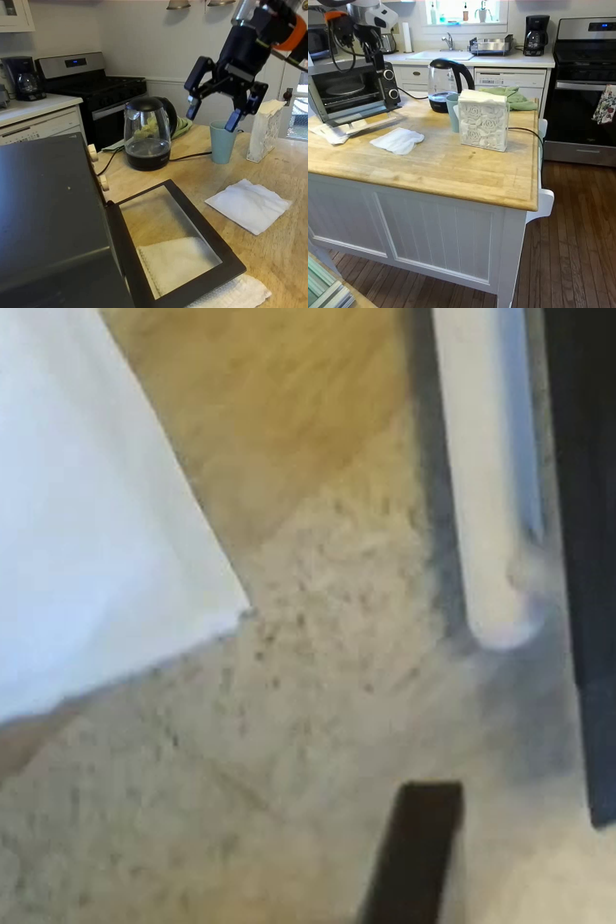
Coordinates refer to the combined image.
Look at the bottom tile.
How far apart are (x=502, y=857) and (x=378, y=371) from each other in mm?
151

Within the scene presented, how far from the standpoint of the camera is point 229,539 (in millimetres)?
363

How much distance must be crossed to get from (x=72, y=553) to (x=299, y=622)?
0.061m

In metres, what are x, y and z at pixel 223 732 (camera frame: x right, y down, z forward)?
(-0.021, 0.031, 0.381)

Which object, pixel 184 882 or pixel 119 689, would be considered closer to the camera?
pixel 119 689

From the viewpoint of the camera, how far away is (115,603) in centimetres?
35.4

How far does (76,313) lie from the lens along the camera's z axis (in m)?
0.331

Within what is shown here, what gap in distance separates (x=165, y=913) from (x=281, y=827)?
0.124ft

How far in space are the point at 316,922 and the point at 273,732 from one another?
0.062 meters

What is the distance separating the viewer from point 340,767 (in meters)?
0.394

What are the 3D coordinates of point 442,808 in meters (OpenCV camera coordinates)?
(0.014, 0.020, 0.150)

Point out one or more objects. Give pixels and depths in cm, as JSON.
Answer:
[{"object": "pale cream bar handle", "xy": [463, 309], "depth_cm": 35.1}]

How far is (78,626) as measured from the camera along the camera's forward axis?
1.159 feet

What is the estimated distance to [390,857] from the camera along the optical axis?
13.8 cm

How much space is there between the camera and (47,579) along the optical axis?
13.67 inches

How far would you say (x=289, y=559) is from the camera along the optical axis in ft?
1.211
